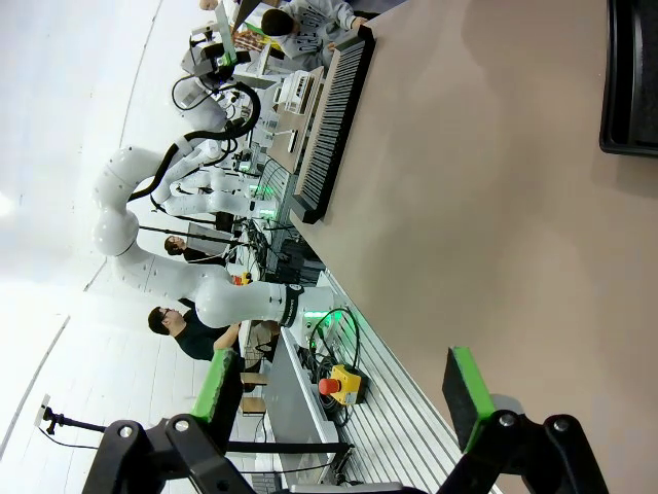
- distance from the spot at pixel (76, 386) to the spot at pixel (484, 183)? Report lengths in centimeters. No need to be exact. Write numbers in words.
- Three hundred fifty-seven centimetres.
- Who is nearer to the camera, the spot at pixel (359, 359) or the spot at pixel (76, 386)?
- The spot at pixel (359, 359).
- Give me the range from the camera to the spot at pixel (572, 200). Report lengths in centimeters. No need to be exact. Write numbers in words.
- Twenty-seven centimetres.
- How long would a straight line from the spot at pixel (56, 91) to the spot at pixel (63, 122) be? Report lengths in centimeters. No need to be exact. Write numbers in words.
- Forty-six centimetres.
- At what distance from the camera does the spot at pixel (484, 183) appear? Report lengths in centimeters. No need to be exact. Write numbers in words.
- Thirty-eight centimetres.
